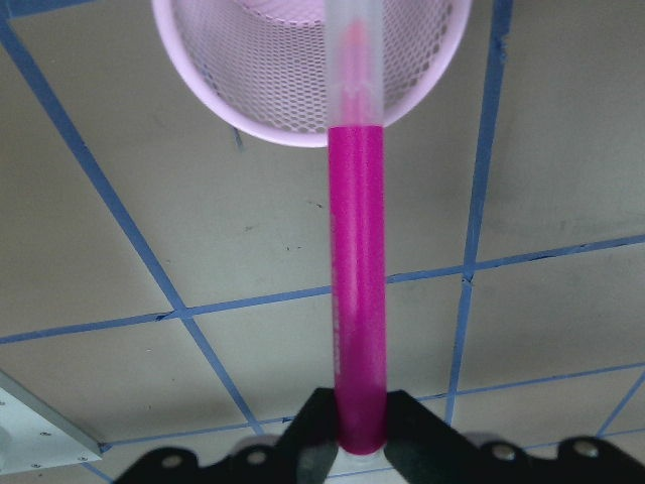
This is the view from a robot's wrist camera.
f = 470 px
distance camera to the spot at (30, 218) ... 30 centimetres
front-most of the spot at (467, 225), the spot at (377, 82) ... the spot at (377, 82)
lens-to-spot at (543, 35) distance ... 25 centimetres
Euclidean the spot at (289, 461)–the spot at (71, 459) ... 61 centimetres
front-most of the spot at (71, 459), the spot at (364, 448) ... the spot at (364, 448)
depth reading for the spot at (289, 461) ... 10 centimetres
measured distance the spot at (377, 82) to the spot at (543, 35) ... 19 centimetres
